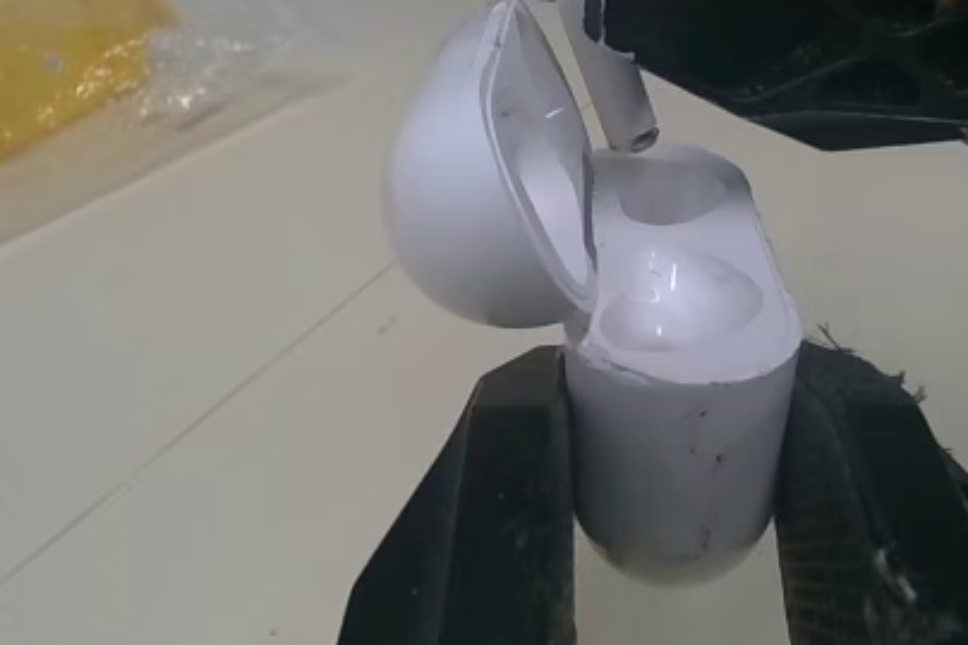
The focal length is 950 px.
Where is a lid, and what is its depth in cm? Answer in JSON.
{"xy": [487, 181], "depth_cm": 7.4}
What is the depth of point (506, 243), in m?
0.076
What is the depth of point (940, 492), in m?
0.067
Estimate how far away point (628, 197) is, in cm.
9.6
